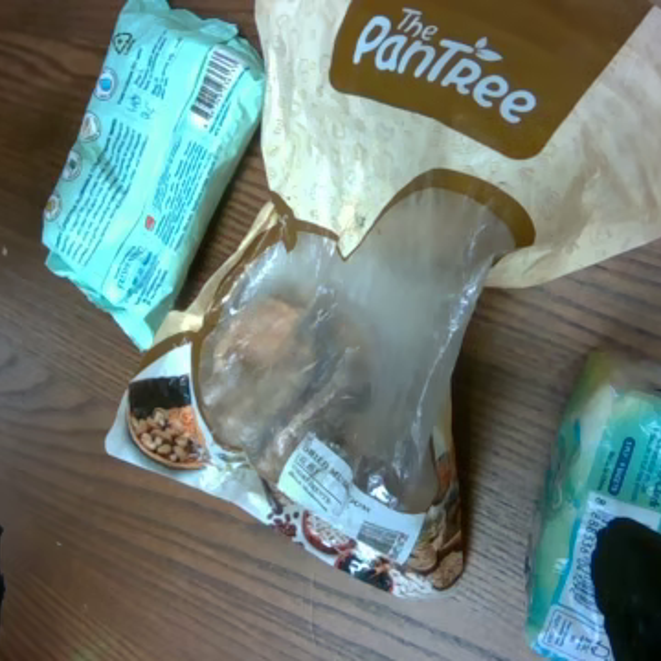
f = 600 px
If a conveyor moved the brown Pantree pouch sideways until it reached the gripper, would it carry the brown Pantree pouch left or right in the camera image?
Left
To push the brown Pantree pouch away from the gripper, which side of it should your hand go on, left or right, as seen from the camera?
Left
